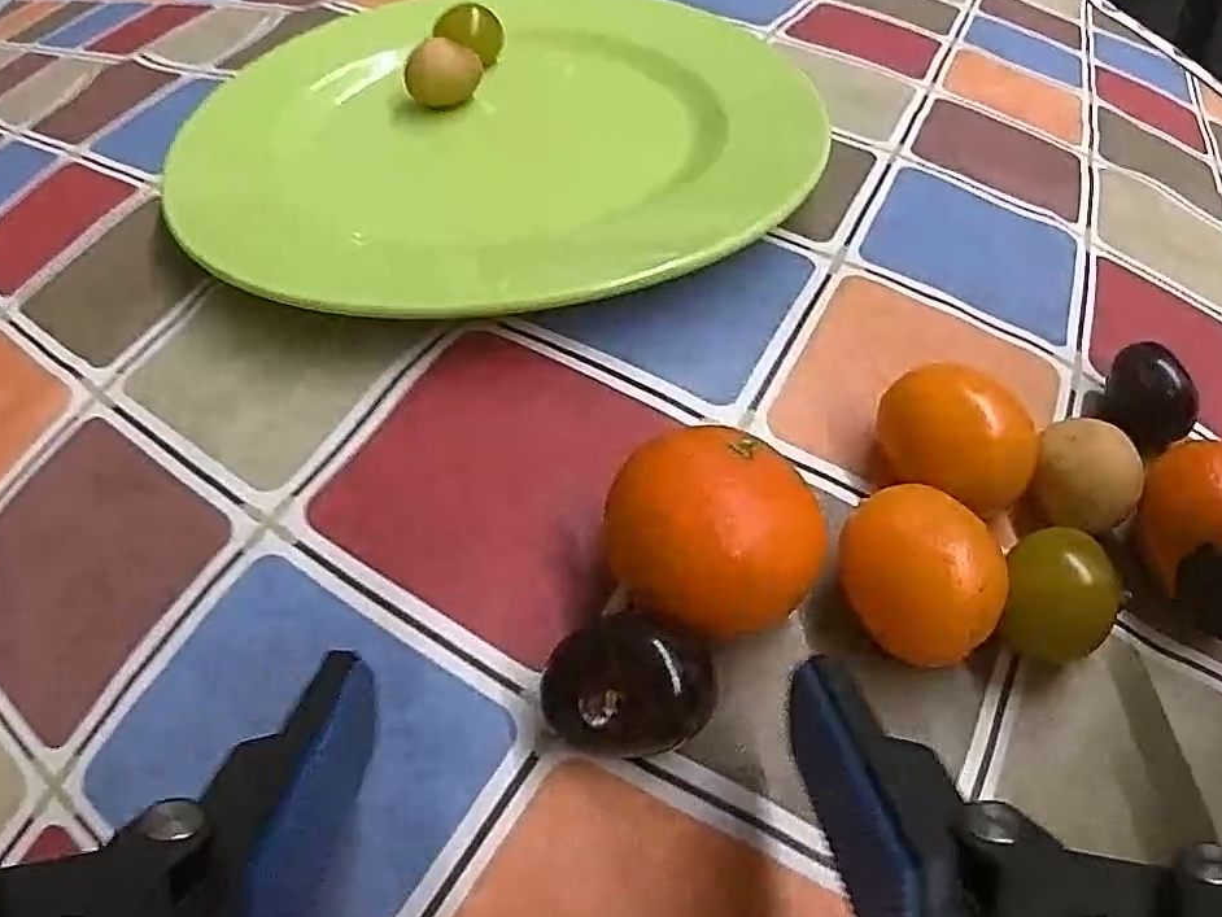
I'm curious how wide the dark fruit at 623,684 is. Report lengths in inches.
Probably around 1.1 inches.
